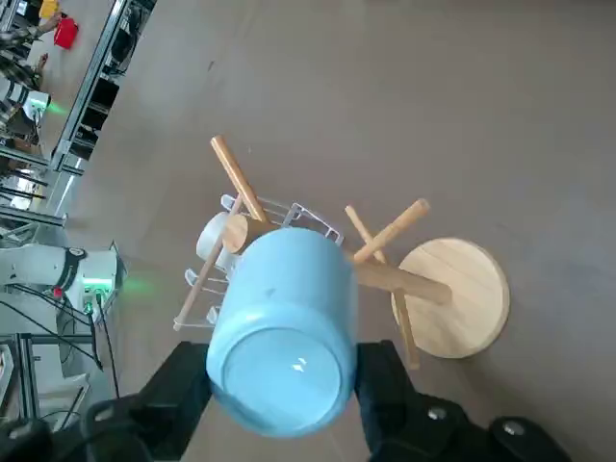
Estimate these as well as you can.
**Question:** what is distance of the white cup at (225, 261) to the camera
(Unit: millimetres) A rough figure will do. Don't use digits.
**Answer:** Five hundred seventy millimetres.

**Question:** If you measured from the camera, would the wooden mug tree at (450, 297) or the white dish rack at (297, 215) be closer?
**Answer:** The wooden mug tree.

